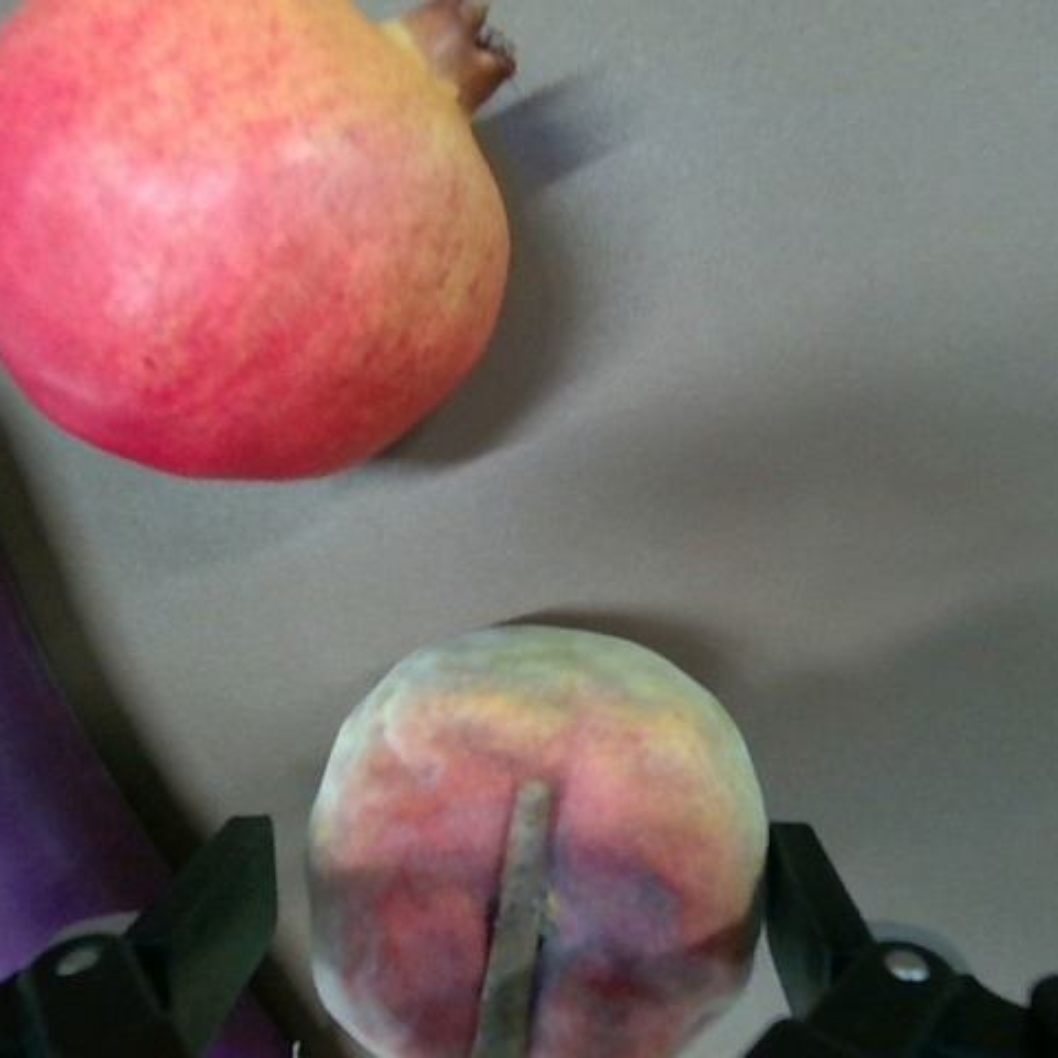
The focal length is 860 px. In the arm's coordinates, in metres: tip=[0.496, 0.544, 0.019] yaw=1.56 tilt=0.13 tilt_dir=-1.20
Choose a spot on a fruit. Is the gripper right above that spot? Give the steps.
Fruit: at (221, 210)
Where the gripper would land: (526, 842)
Gap right in the picture ≈ -0.024 m
Gap up in the picture ≈ 0.107 m
Picture right, in the arm's axes = (cos(yaw), sin(yaw)) = (cos(1.56), sin(1.56)) = (0.011, 1.000)
Picture up, in the arm's axes = (-sin(yaw), cos(yaw)) = (-1.000, 0.011)
Move = gap right * picture right + gap up * picture up = -0.024 * (0.011, 1.000) + 0.107 * (-1.000, 0.011) = (-0.107, -0.023) m
Target = tip + move = (0.496, 0.544) + (-0.107, -0.023) = (0.389, 0.521) m
Length of the move = sqrt((-0.107)^2 + (-0.023)^2) = 0.109 m
Lined up (within 0.02 m)? 0.109 >= 0.02, so no
